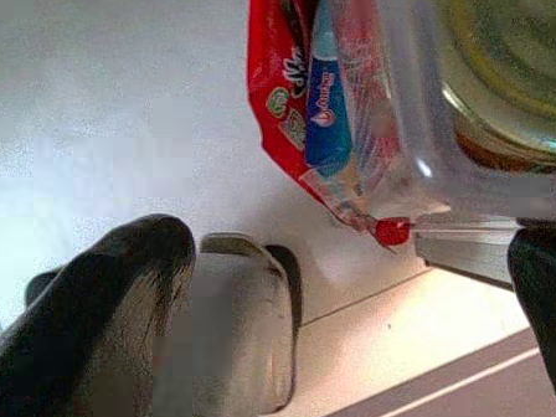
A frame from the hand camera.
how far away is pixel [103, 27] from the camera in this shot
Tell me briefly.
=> Maybe 657 millimeters.
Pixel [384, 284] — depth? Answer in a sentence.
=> I'd estimate 627 millimeters.
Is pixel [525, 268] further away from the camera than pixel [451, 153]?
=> Yes
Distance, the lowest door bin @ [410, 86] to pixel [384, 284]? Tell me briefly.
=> Close to 584 millimeters.
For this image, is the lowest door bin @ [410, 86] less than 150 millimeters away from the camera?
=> Yes
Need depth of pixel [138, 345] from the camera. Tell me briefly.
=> 78 millimeters, roughly.
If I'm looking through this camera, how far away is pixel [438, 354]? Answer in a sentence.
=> It's 626 millimeters away.
